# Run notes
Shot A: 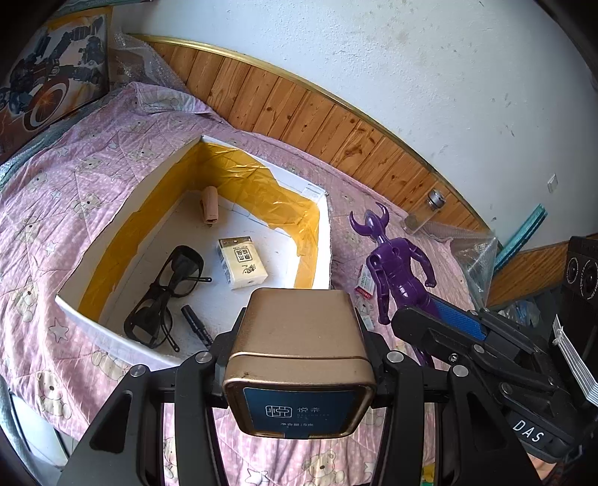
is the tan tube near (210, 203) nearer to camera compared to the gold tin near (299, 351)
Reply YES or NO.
NO
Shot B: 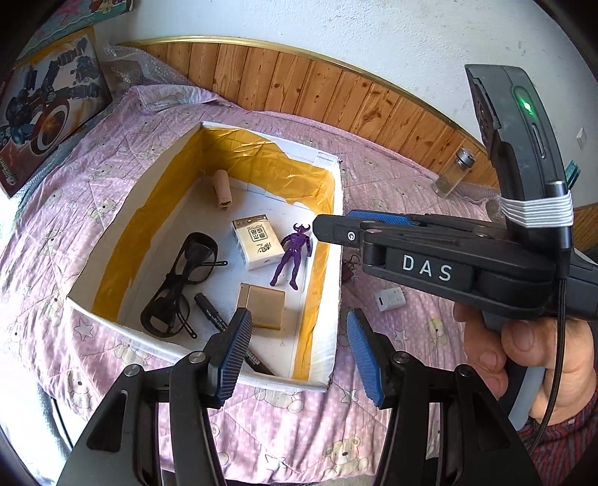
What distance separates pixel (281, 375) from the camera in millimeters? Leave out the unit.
247
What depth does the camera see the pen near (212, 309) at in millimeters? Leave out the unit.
256
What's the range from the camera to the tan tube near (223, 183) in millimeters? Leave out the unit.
344
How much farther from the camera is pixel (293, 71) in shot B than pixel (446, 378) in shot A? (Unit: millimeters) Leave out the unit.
436
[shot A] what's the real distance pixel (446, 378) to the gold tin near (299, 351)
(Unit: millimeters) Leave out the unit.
58
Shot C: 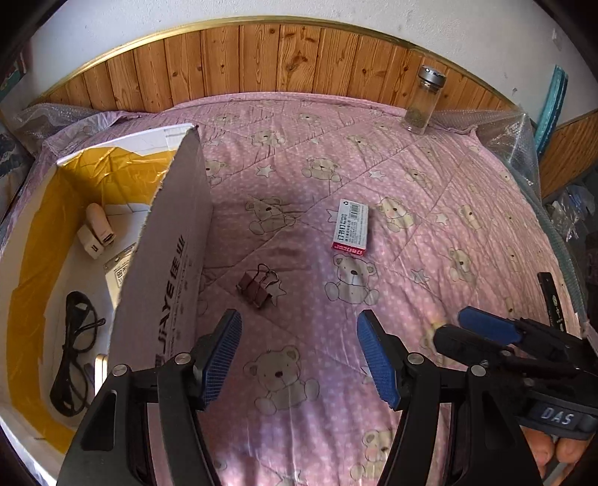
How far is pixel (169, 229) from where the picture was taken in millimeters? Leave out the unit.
138
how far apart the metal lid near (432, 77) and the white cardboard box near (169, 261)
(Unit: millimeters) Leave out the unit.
610
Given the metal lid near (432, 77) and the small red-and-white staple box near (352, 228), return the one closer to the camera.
small red-and-white staple box
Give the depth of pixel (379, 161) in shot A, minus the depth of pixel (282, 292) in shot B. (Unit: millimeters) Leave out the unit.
437
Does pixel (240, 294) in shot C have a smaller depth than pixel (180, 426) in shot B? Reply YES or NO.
NO
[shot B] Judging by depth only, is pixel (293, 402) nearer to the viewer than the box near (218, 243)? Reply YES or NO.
YES
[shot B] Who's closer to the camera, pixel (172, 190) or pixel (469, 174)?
pixel (172, 190)
